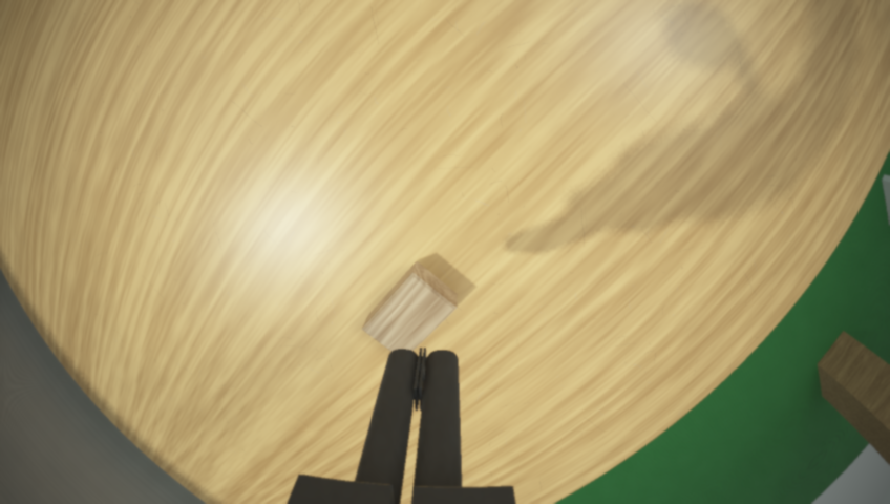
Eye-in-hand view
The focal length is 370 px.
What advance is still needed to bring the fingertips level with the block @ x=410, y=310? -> roughly 6.5cm
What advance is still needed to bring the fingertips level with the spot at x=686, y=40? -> roughly 8.0cm
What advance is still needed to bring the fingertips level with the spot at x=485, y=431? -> roughly 8.8cm
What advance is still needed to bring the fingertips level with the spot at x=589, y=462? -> roughly 8.8cm
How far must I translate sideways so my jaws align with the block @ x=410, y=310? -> left 1.2cm
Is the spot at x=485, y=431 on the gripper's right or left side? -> right
